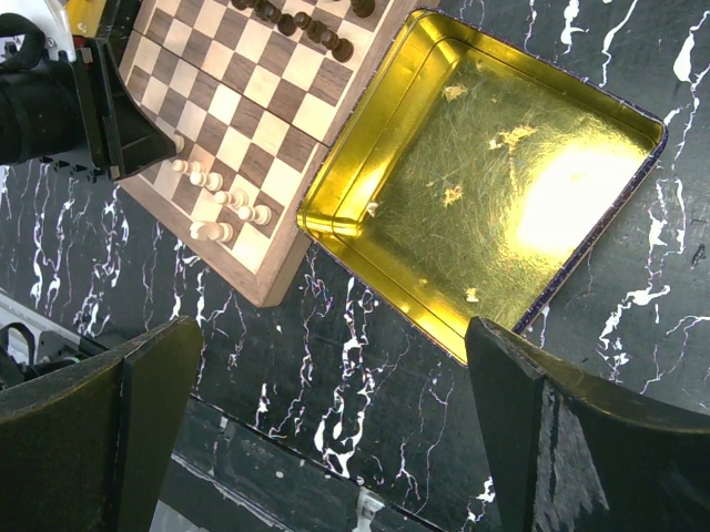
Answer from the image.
fingers to the board at (241, 88) forward along the tool axis = 11.9 in
fingers to the dark brown wooden chessmen at (338, 44) forward along the tool axis = 10.7 in
fingers to the gold tray at (489, 161) forward along the tool axis = 7.2 in
